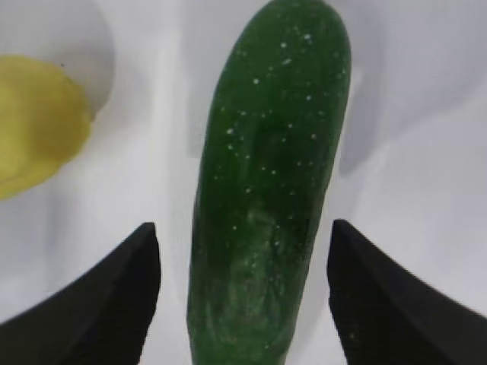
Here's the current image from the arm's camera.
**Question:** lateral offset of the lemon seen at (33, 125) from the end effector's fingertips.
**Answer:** 2.5 inches left.

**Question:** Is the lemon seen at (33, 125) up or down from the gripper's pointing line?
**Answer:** Up.

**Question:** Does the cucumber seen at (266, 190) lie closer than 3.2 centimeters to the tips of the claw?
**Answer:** Yes.

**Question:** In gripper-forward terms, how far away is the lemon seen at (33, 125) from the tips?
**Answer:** 0.6 inches.

